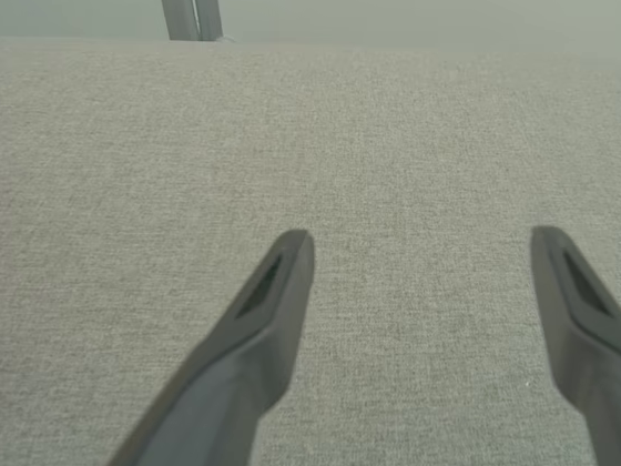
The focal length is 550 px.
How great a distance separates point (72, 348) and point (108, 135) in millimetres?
146

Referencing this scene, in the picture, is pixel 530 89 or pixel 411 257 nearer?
pixel 411 257

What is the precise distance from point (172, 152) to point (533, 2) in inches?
23.28

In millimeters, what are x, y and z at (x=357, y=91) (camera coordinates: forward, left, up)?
(375, -33, 98)

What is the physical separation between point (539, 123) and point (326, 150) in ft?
0.490

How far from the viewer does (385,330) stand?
227 mm

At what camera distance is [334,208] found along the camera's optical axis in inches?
11.09

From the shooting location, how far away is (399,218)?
275 millimetres

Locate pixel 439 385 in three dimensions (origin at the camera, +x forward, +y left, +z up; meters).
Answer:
(0.208, -0.050, -0.059)

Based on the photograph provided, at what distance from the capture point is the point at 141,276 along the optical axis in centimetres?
25.1

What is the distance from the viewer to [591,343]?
0.254 ft

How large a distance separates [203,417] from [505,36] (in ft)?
2.503

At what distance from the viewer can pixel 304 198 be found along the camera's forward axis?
0.287m

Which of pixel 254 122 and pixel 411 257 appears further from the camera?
pixel 254 122

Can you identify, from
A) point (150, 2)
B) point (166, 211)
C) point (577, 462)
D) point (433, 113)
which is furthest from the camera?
point (150, 2)

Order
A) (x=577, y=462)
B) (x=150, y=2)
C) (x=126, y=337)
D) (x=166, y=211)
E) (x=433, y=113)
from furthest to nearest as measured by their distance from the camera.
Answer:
1. (x=150, y=2)
2. (x=433, y=113)
3. (x=166, y=211)
4. (x=126, y=337)
5. (x=577, y=462)

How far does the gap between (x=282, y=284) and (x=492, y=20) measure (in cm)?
72.5

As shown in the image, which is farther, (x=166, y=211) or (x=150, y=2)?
(x=150, y=2)

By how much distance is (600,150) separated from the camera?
326 mm

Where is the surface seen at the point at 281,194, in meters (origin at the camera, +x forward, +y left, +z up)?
(0.288, 0.015, 0.020)

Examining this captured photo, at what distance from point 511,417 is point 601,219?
0.451ft

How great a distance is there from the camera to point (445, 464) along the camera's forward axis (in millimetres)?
188

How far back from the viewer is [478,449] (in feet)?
0.623
